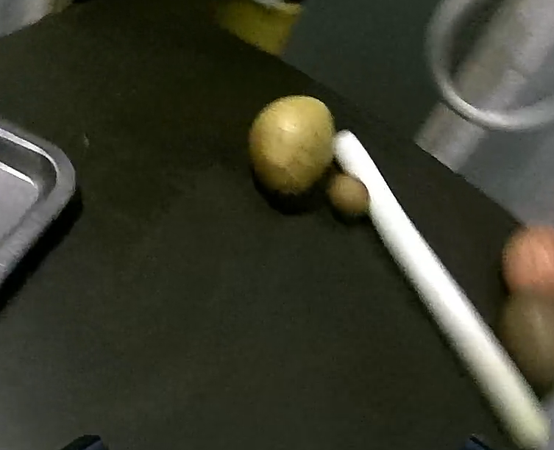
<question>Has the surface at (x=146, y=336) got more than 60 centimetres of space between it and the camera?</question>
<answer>nope</answer>
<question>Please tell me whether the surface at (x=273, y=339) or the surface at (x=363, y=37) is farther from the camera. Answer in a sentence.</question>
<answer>The surface at (x=363, y=37) is more distant.</answer>
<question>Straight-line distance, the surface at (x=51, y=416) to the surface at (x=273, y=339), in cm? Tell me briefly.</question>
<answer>About 12.0 centimetres, straight-line.</answer>
